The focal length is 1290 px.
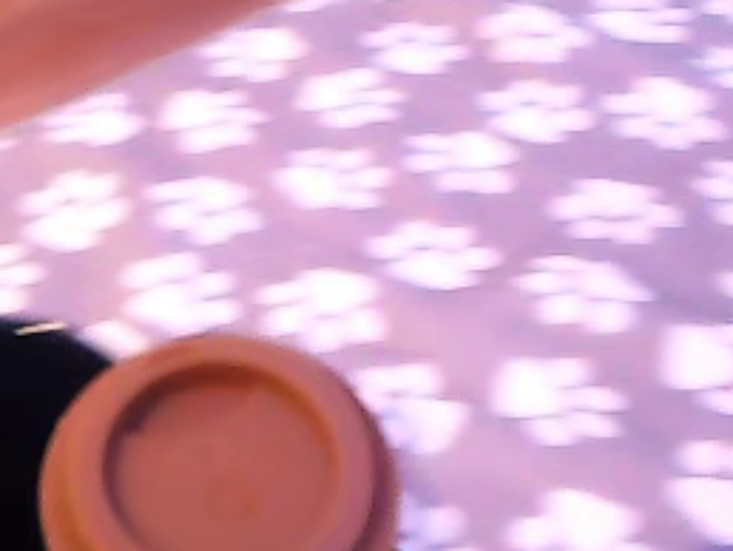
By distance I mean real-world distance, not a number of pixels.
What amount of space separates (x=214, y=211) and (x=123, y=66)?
86 mm

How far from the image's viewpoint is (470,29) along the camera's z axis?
47.6 cm

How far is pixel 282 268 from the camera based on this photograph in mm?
385

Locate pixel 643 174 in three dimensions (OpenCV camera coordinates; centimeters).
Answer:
(8.6, -3.2, 42.7)

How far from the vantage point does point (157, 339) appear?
36.1 cm

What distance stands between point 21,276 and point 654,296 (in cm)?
18.3

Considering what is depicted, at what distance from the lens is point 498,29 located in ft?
1.565

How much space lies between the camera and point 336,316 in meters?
0.373

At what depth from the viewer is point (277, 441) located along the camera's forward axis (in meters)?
0.103

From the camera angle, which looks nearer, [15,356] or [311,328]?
[15,356]

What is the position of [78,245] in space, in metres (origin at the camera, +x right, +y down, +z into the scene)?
(-0.087, -0.009, 0.385)

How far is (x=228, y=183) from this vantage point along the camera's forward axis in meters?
0.410

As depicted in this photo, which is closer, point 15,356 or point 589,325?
point 15,356

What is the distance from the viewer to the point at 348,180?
1.362 ft

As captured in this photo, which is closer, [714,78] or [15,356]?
[15,356]

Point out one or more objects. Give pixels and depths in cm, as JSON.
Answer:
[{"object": "coffee capsule", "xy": [223, 501], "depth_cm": 9.9}]

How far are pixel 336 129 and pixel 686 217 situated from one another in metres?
0.111
